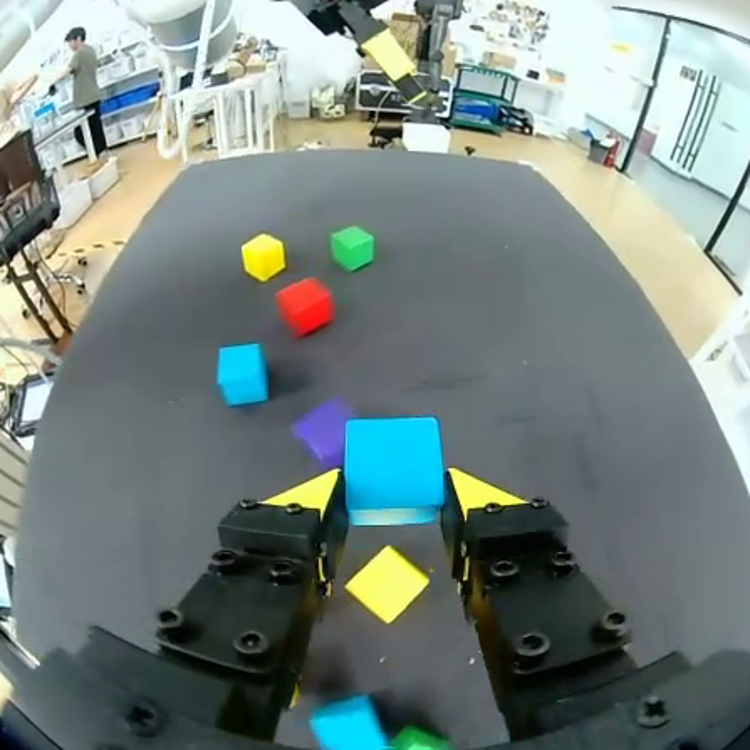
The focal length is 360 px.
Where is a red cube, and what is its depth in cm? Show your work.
Location: (304, 302)
Edges: (284, 316), (329, 294)
Apparent span = √((329 - 284)² + (316 - 294)²) = 50 px
Real span ≈ 4.0 cm
Depth = focal length · real span / apparent span = 360 · 4.0 / 50 = 28.8 cm
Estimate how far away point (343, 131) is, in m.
2.872
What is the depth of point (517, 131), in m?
3.688
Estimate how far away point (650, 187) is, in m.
3.155
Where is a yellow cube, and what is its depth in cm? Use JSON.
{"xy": [264, 252], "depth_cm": 30.6}
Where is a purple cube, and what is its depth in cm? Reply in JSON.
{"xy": [322, 428], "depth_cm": 20.2}
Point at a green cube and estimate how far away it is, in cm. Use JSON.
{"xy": [353, 244], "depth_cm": 32.5}
